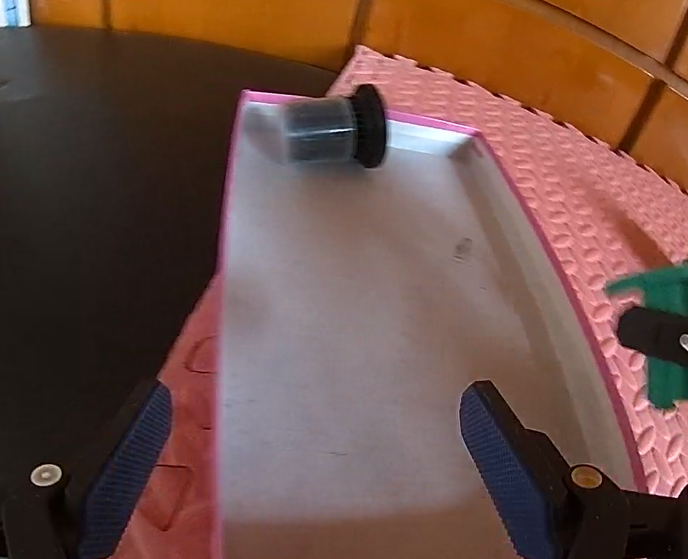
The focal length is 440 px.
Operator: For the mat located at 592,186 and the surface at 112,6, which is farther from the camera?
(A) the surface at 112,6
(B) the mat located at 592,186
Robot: A
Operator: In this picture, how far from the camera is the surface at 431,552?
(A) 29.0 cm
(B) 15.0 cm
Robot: B
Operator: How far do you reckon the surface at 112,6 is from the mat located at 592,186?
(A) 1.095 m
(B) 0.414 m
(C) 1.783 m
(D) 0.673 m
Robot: D
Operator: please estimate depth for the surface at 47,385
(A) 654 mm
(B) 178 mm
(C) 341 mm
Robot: B
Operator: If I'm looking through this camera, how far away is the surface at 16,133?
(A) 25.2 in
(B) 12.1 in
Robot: B
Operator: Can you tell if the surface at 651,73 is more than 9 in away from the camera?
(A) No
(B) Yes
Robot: B
